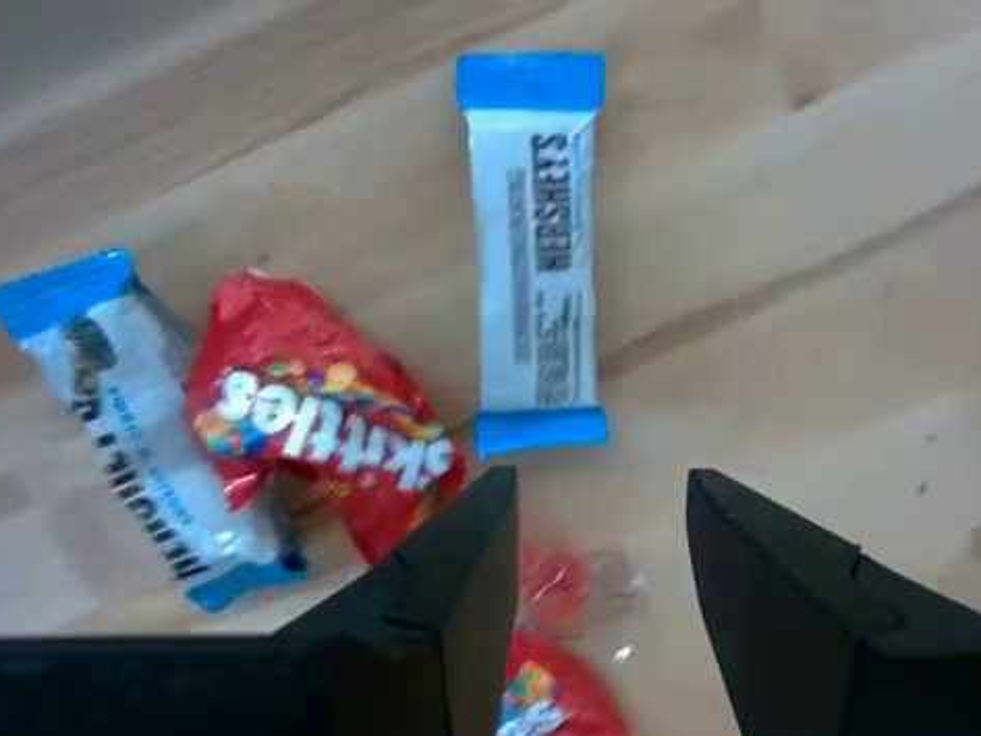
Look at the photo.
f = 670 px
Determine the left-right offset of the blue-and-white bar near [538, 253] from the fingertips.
Left: 1.2 centimeters

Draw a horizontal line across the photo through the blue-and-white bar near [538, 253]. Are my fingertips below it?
Yes

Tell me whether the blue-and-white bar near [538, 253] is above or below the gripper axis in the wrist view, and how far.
Up: 3.0 centimeters

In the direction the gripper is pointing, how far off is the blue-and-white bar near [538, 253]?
5.9 centimeters

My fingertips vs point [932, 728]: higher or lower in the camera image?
Higher

